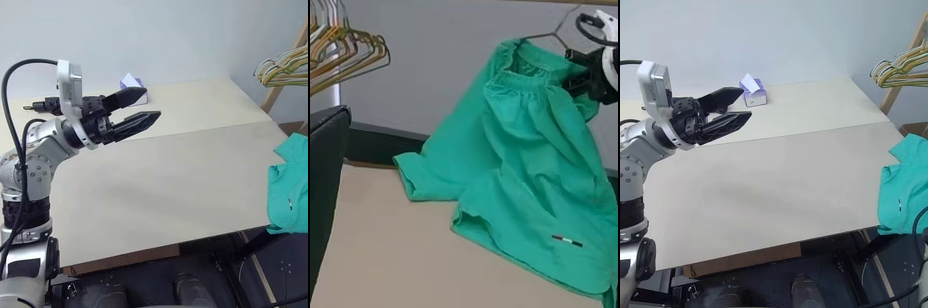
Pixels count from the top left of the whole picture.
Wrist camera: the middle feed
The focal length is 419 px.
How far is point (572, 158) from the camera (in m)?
0.56
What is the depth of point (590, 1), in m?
0.54
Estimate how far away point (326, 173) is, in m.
0.09
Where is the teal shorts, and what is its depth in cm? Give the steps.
Position in the image: (534, 150)
Edge pixels: (495, 252), (586, 93)
Apparent size = √((586 − 495)² + (252 − 93)²) = 183 px
Actual size ≈ 24.1 cm
Depth = focal length × actual size / apparent size = 419 × 24.1 / 183 = 55.2 cm
